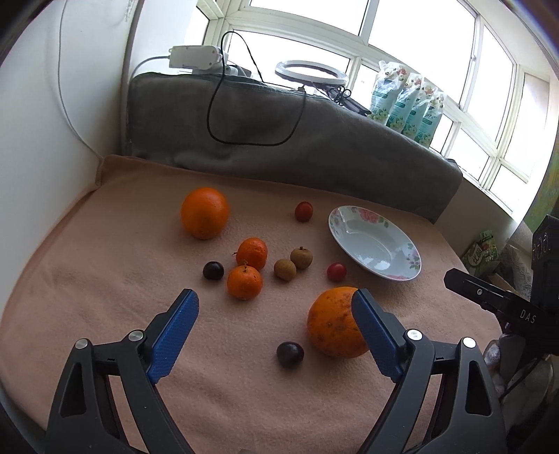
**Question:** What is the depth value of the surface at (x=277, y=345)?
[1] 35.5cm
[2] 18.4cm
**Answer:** [2]

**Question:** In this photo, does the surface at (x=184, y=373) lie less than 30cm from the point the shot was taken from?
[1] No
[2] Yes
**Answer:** [2]

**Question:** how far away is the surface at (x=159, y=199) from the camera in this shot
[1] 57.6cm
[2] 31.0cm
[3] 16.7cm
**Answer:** [2]

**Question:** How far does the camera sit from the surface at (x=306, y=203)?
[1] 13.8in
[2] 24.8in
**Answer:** [1]

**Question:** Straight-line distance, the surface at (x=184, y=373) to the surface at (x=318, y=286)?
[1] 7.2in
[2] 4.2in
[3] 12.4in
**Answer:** [1]

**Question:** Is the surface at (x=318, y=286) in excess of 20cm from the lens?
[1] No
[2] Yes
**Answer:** [2]

